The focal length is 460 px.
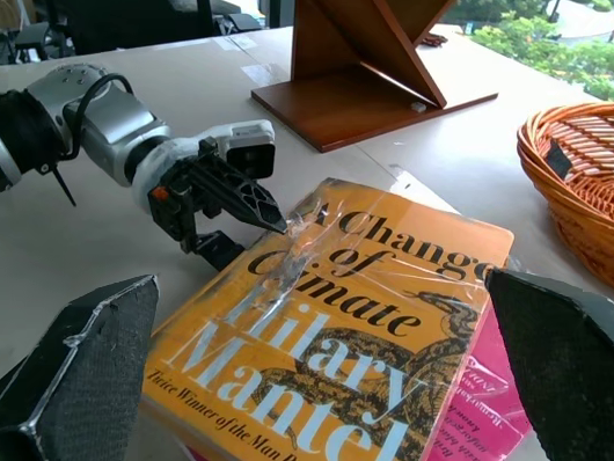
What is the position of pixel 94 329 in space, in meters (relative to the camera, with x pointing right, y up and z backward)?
(-0.033, -0.016, -0.070)

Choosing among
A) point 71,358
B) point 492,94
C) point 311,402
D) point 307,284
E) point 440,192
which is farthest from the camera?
point 492,94

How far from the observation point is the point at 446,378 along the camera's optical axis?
0.213 metres

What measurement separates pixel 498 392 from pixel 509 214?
24.0 cm

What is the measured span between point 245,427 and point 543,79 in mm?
715

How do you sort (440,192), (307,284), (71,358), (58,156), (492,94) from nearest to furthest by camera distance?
(71,358) → (307,284) → (58,156) → (440,192) → (492,94)

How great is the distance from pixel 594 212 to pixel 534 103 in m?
0.363

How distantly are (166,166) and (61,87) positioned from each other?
0.395 ft

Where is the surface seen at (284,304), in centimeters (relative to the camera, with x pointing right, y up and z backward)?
(-1.3, -4.0, -24.8)

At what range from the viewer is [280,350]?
223 mm

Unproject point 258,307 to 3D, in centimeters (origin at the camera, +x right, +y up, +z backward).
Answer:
(-2.6, -4.1, -24.6)

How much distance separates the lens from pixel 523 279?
0.089 metres

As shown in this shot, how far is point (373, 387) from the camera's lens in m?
0.208

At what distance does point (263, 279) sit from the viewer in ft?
0.871

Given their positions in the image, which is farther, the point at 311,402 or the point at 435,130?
the point at 435,130

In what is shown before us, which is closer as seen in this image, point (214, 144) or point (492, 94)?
point (214, 144)

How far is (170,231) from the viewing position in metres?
0.299

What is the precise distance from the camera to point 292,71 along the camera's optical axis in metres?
0.617

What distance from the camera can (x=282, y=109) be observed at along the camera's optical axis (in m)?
0.553

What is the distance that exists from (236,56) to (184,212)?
1.567 ft

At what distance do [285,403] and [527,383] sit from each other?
0.434 feet

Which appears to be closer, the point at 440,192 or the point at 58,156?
the point at 58,156

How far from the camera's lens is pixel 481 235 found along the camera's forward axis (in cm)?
30.0
